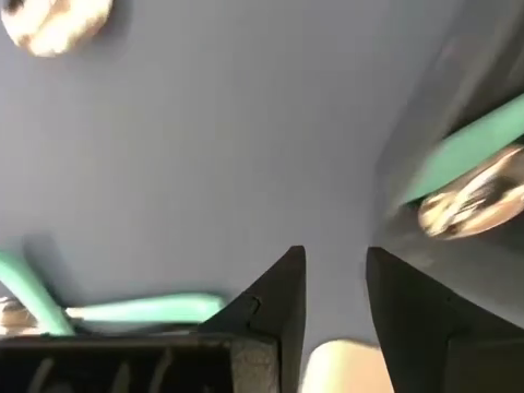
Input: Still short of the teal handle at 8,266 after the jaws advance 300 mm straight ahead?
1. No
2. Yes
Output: 1. No
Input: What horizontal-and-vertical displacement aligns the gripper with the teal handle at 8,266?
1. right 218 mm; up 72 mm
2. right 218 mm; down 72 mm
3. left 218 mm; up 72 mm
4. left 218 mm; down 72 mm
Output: 4. left 218 mm; down 72 mm
